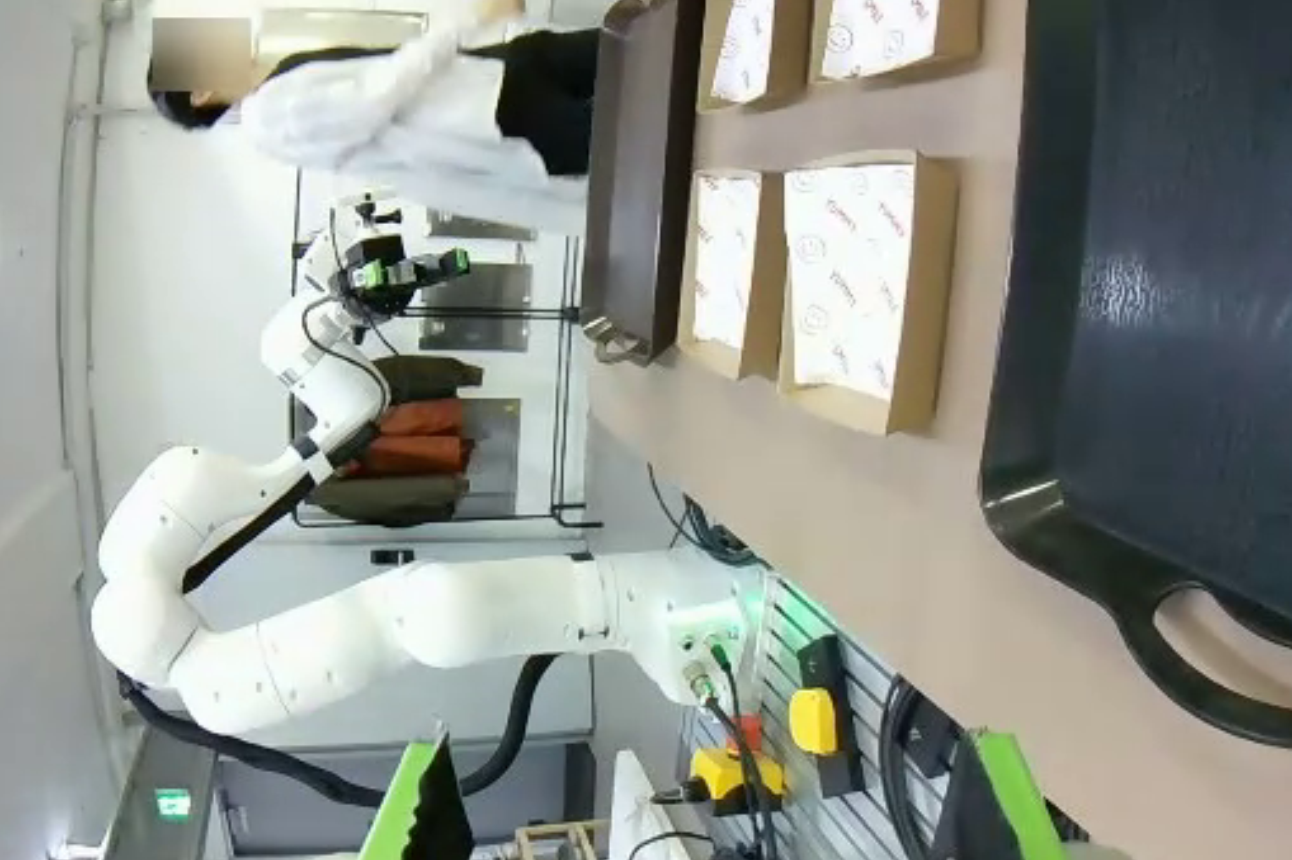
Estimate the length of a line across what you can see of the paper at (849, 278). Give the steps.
Real size ≈ 12.8 cm
Endpoints: (849, 168), (849, 386)
Size in pixels = 386 − 168 = 218 px
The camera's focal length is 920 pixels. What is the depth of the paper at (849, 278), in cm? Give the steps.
Depth = focal length × real size ÷ size in pixels = 920 × 12.8 ÷ 218 = 54.0 cm
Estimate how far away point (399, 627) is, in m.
0.964
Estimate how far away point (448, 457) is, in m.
4.266
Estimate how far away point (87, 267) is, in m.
3.563
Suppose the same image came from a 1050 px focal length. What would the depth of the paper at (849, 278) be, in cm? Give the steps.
Depth = focal length × real size ÷ size in pixels = 1050 × 12.8 ÷ 218 = 61.7 cm
